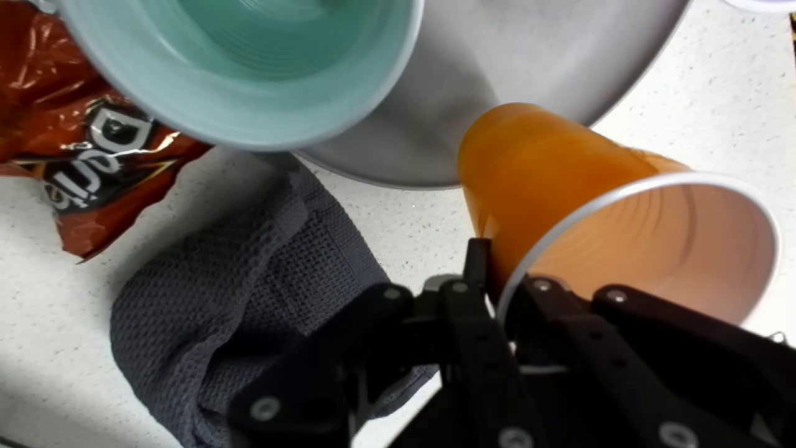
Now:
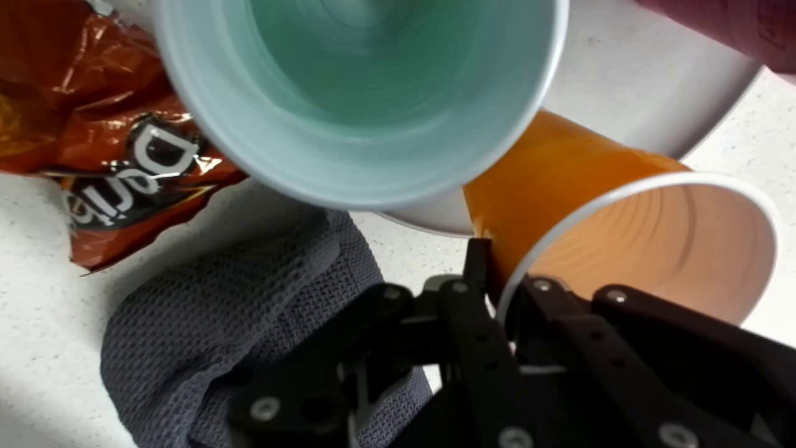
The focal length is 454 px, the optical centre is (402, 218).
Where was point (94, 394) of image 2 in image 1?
[117, 380]
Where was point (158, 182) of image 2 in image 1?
[118, 159]
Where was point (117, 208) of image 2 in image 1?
[87, 189]
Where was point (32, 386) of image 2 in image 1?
[60, 379]
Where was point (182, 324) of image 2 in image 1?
[177, 301]
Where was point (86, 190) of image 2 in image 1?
[56, 176]
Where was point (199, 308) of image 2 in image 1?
[189, 283]
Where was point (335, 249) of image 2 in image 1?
[303, 210]
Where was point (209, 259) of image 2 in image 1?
[193, 237]
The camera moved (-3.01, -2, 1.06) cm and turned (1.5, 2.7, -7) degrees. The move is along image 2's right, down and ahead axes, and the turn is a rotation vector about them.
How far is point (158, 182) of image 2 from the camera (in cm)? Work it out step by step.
Match in image 1: (118, 159)
Lens distortion: small
Without the rotation = (118, 159) rotated by (-1.5, -2.7, 7) degrees = (98, 133)
Shift in x = 98 - 158 = -60 px
Pixels from centre = 98 - 402 = -304 px
Depth = (focal length * move right - pixels from centre * move ahead) / shift = (454 * (-3.01) - (-304) * 1.06) / (-60) = (-1366.54 - (-322.24)) / (-60) = -1044.3 / (-60) = 17.4 cm
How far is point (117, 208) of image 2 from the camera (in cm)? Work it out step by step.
Match in image 1: (87, 189)
Lens distortion: small
Without the rotation = (87, 189) rotated by (-1.5, -2.7, 7) degrees = (61, 159)
Shift in x = 61 - 117 = -56 px
Pixels from centre = 61 - 402 = -341 px
Depth = (focal length * move right - pixels from centre * move ahead) / shift = (454 * (-3.01) - (-341) * 1.06) / (-56) = (-1366.54 - (-361.46)) / (-56) = -1005.08 / (-56) = 17.9 cm
